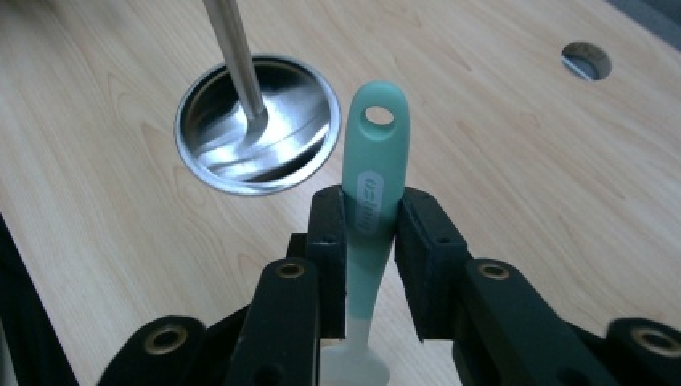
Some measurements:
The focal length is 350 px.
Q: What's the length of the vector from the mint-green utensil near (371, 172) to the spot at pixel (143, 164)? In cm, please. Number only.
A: 26.8
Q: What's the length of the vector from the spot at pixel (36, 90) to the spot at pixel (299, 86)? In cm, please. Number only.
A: 24.5
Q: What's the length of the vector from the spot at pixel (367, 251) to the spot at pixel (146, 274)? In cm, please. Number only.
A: 21.5
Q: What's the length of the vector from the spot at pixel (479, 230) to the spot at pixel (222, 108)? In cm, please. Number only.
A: 24.5
